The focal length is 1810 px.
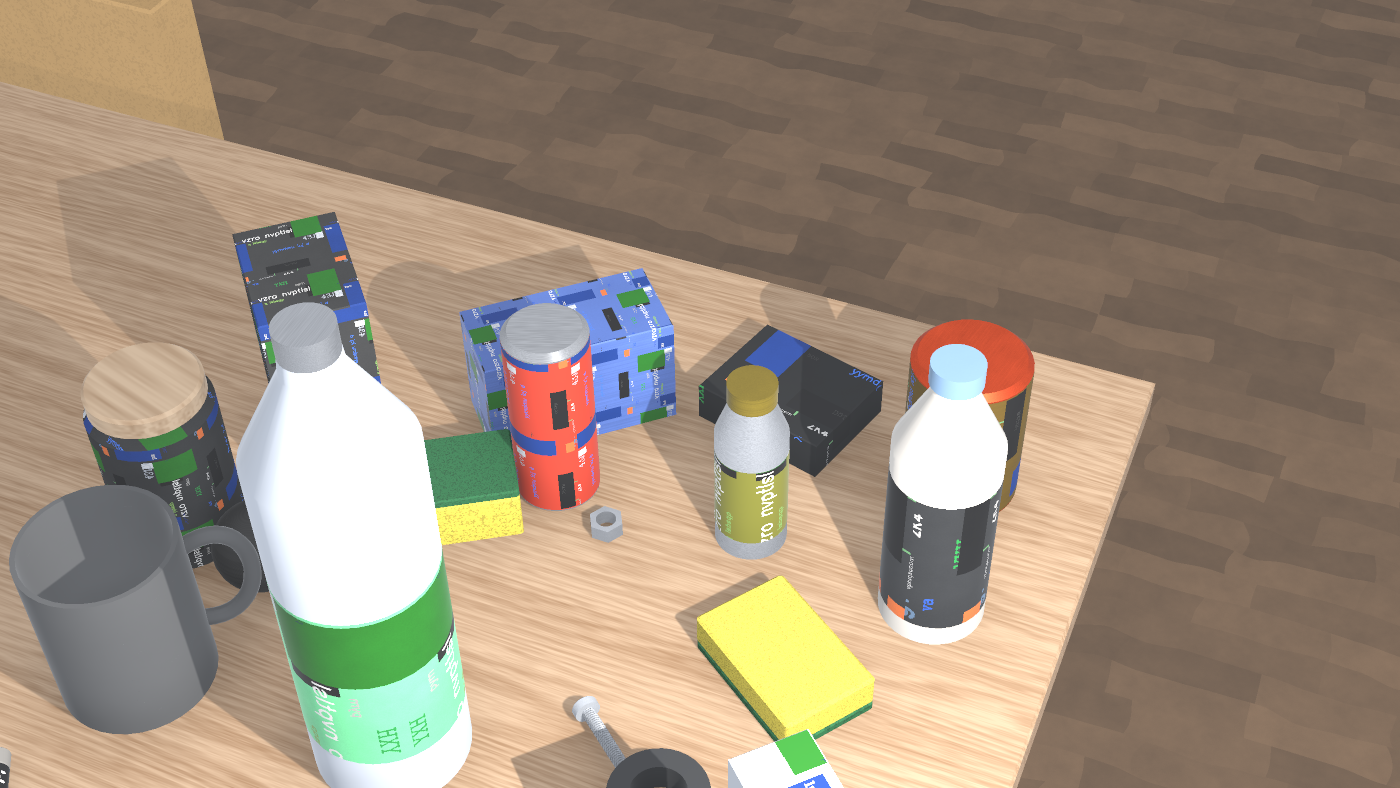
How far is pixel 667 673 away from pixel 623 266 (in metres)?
0.372

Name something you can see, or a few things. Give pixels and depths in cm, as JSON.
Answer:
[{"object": "bolt", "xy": [596, 725], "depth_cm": 100.8}, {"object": "nut", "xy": [606, 517], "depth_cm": 113.1}]

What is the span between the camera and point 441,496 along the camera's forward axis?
1.096m

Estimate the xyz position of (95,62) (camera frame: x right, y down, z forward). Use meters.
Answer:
(-0.826, -0.453, 2.473)

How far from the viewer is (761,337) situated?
1.215 m

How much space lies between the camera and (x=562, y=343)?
41.55 inches

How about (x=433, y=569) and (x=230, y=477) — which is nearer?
(x=433, y=569)

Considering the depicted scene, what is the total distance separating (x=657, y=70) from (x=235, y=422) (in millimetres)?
2000

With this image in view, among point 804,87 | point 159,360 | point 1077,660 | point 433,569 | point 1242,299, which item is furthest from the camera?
point 804,87

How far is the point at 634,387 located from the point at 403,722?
312 mm

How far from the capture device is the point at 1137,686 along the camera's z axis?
84.47 inches

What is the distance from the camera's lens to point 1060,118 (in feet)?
9.799

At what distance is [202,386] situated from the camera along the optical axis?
3.426ft

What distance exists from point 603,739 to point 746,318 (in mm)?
375

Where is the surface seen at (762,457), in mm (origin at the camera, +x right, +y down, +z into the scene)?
(36, 37, 1049)

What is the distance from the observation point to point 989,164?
2898mm

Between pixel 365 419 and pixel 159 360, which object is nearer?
pixel 365 419

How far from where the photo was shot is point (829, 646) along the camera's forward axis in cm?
102.5
